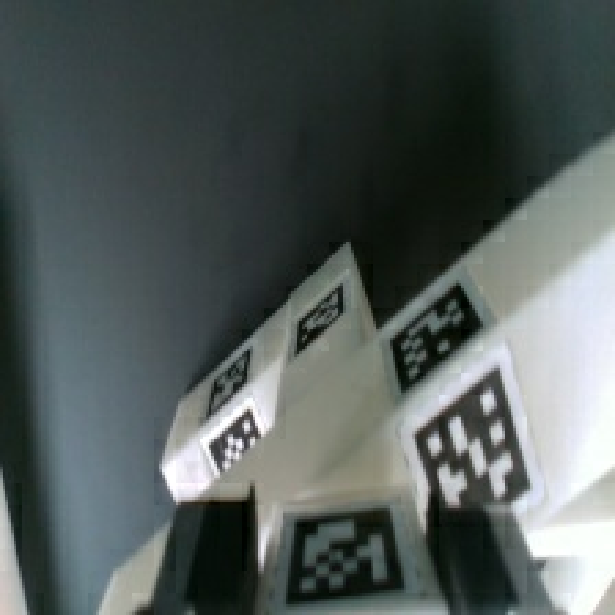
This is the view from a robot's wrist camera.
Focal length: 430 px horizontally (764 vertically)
distance from the chair seen at (454, 413) to pixel (144, 245) is roughly 5.8 in
The distance separating pixel (426, 341) and pixel (80, 341) is roughly 6.5 in.
The camera sees the chair seen at (454, 413) at a depth of 3.9 in.
Comparing pixel (223, 237) and pixel (426, 341), the more distant object is pixel (223, 237).
The z-distance from the camera to pixel (311, 185) is 7.4 in.
Pixel (80, 341) sits 8.0 in from the camera.
Pixel (226, 83) lies at roughly 7.2 in from the camera.
Pixel (594, 83) sits 7.0 in from the camera.
